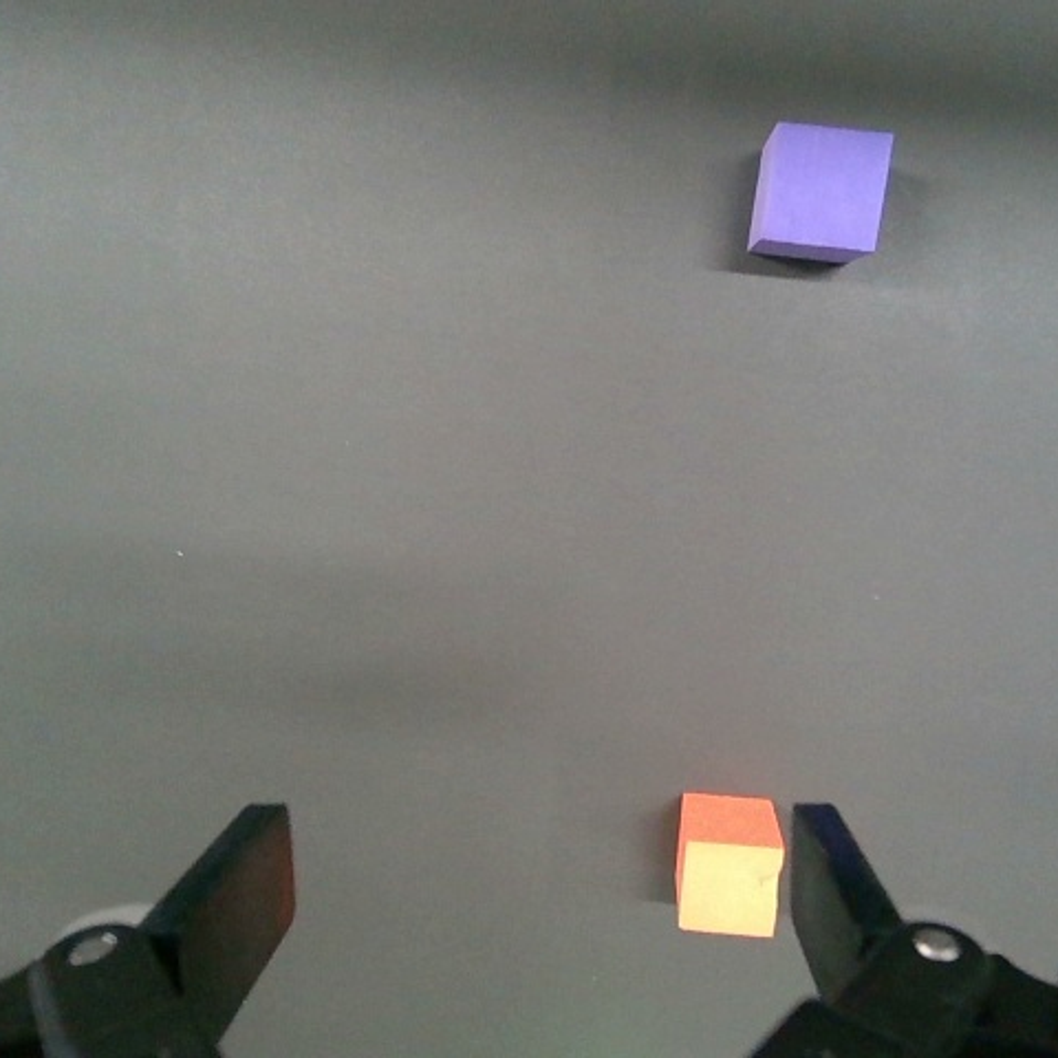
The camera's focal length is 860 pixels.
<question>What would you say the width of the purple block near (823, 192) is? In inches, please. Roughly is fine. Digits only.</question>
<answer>3</answer>
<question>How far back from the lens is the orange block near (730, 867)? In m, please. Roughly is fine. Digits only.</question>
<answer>0.53</answer>
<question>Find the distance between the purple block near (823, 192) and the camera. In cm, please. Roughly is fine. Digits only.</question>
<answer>45</answer>
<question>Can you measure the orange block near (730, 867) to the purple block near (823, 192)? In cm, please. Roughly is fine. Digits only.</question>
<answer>40</answer>
